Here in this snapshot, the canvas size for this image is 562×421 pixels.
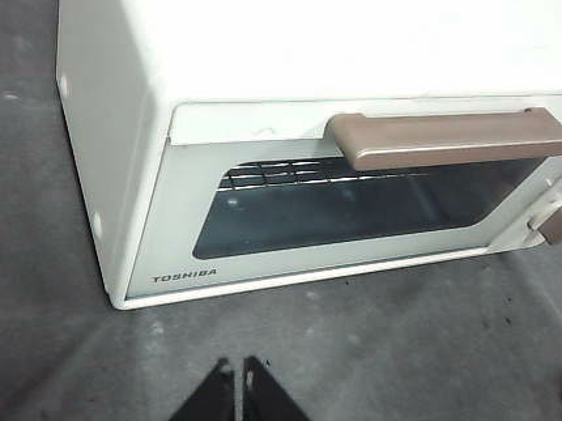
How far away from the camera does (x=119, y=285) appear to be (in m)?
0.33

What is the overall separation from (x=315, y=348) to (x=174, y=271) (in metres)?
0.13

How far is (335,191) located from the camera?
483 millimetres

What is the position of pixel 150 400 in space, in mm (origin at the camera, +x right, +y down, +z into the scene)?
(-79, 116, 354)

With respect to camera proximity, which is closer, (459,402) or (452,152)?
(452,152)

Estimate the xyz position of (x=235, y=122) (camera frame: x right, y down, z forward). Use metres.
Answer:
(-0.019, -0.037, 0.249)

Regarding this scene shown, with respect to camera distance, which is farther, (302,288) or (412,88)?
(302,288)

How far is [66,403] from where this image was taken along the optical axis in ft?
1.10

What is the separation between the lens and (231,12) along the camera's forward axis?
0.869ft

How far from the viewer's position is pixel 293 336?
416 millimetres

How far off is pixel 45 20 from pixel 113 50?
30.6cm

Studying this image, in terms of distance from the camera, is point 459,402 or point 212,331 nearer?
point 212,331

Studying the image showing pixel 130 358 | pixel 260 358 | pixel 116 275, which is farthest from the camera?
pixel 260 358

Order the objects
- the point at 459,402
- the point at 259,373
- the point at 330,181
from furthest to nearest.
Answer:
1. the point at 330,181
2. the point at 459,402
3. the point at 259,373

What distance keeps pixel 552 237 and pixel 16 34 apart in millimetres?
470

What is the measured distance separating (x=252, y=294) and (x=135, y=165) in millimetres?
186

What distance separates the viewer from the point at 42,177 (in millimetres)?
427

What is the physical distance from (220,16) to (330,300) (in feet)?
0.82

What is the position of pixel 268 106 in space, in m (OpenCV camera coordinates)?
(-0.005, -0.043, 0.249)

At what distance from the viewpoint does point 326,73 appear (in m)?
0.26

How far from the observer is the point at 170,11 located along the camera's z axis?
0.25 meters

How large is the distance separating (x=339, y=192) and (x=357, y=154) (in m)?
0.23

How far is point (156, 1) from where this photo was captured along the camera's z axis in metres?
0.25
